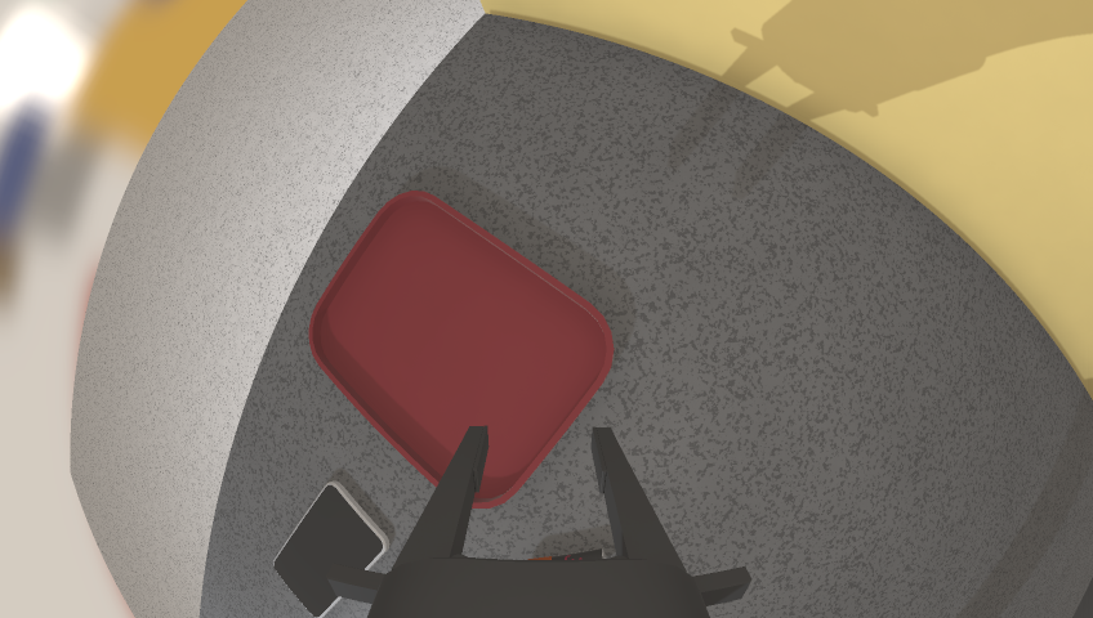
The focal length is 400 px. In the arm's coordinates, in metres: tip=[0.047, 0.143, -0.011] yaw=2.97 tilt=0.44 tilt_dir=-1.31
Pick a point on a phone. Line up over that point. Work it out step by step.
Phone: pixel (328, 543)
Spot straight below the gripper: (564, 417)
Offset right in the picture ~ -0.187 m
Offset up in the picture ~ -0.122 m
Picture right, in the arm's axes = (cos(yaw), sin(yaw)) = (cos(2.97), sin(2.97)) = (-0.985, 0.171)
Picture up, in the arm's axes = (-sin(yaw), cos(yaw)) = (-0.171, -0.985)
Move = offset right * picture right + offset up * picture up = -0.187 * (-0.985, 0.171) + (-0.122) * (-0.171, -0.985) = (0.205, 0.088) m
New position = tip + move = (0.047, 0.143) + (0.205, 0.088) = (0.252, 0.231) m
Length of the move = sqrt(0.205**2 + 0.088**2) = 0.223 m
Lined up before the move (within 0.02 m)? 0.223 >= 0.02, so no
